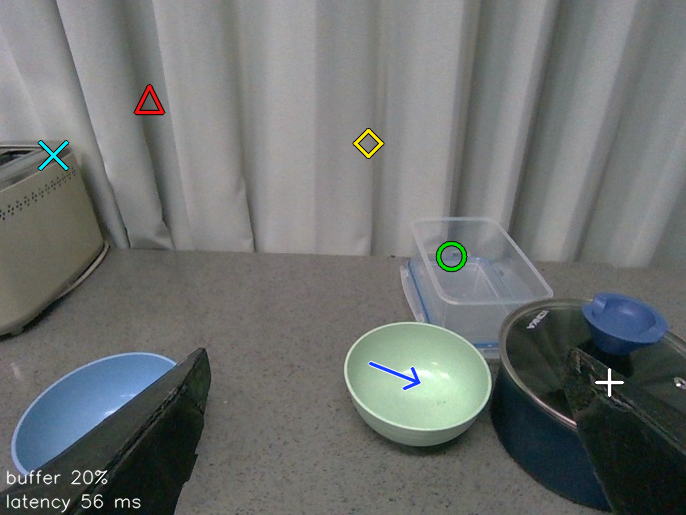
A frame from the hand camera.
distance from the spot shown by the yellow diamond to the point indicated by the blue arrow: 33.8 centimeters
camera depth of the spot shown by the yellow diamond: 60.3 centimeters
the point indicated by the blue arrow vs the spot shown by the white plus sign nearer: the spot shown by the white plus sign
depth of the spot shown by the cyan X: 56.2 centimeters
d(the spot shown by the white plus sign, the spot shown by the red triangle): 65.0 centimeters
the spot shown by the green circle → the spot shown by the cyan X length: 58.2 centimeters
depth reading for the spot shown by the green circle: 67.1 centimeters
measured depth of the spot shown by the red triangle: 59.0 centimeters
